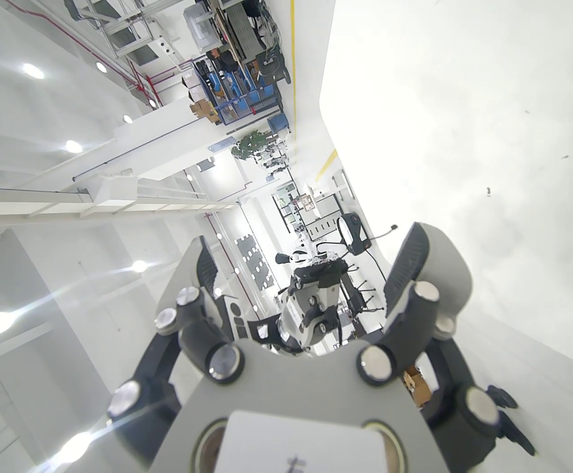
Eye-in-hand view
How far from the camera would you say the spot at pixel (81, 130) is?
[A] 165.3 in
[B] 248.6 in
[A]
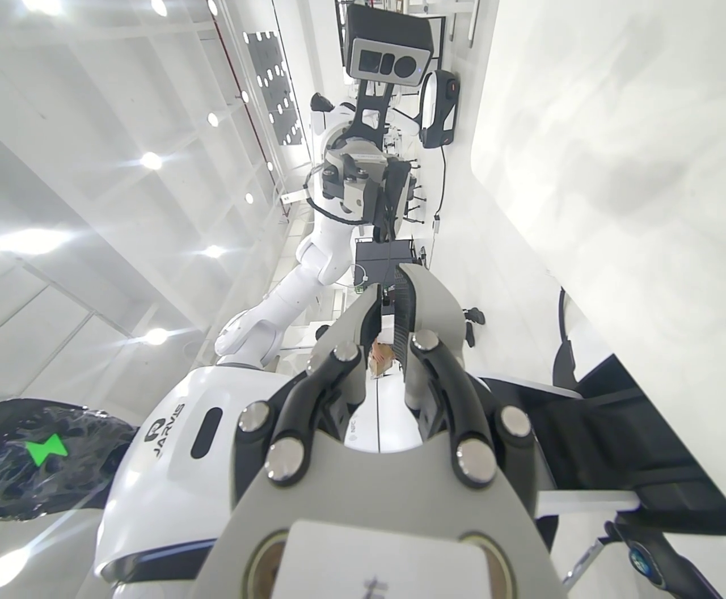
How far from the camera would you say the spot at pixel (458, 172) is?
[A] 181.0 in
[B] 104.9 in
[B]
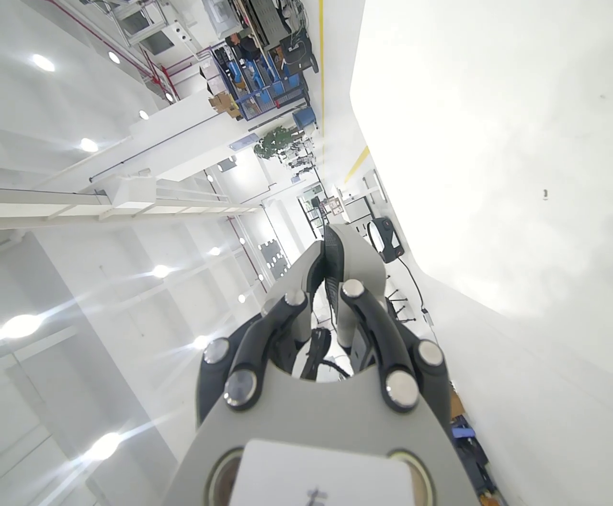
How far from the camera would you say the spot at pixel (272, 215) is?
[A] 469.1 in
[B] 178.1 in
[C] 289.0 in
[C]
